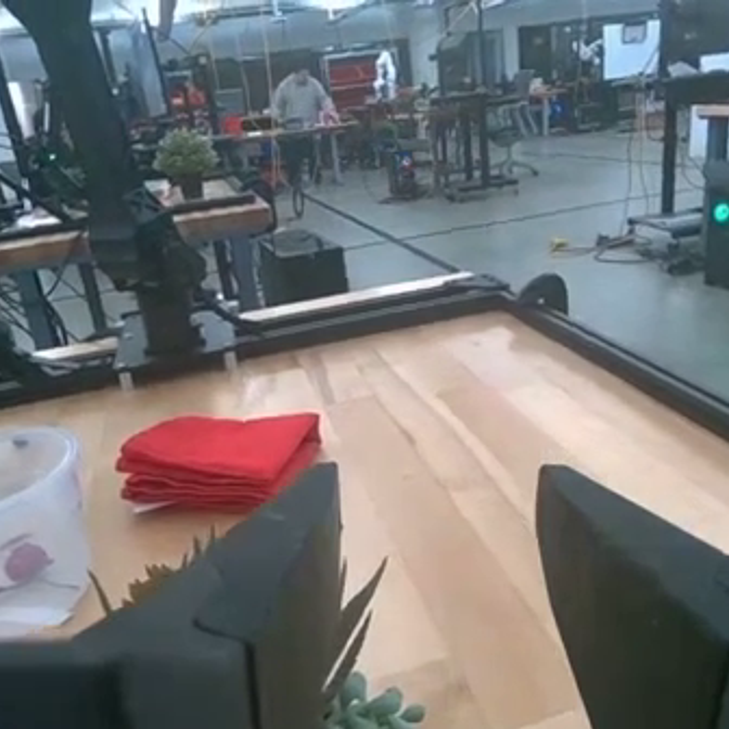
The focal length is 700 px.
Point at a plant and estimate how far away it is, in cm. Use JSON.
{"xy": [187, 159], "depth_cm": 237.2}
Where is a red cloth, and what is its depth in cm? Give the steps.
Location: (200, 463)
Edge pixels: (118, 466), (311, 462)
Size in pixels = √((311 - 118)² + (466 - 462)²) = 193 px
Actual size ≈ 13.5 cm
Depth = focal length × actual size / size in pixels = 700 × 13.5 / 193 = 49.0 cm
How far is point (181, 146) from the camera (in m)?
2.346
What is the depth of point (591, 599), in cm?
8.3
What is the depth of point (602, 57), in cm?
437.9
